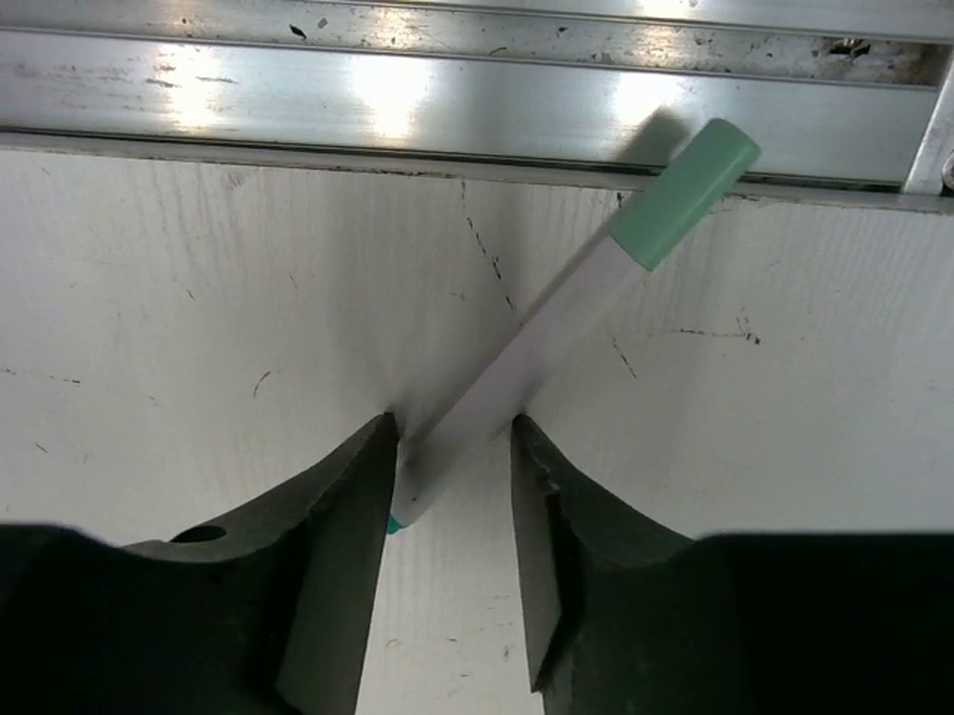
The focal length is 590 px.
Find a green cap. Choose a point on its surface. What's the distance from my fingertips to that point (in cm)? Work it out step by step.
Where the fingertips would meet: pixel (452, 431), depth ≈ 14.9 cm
Green cap: pixel (720, 155), depth ≈ 11.5 cm
Ahead = object depth − fingertip depth = 11.5 − 14.9 = -3.4 cm
Right of the fingertips ≈ 5.4 cm
Down from the fingertips ≈ -5.8 cm
Straight-line distance = √(ahead² + right² + down²) = √((-3.4)² + 5.4² + (-5.8)²) = 8.6 cm
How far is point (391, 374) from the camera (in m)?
0.144
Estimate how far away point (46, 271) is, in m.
0.132
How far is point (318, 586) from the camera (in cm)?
8.0
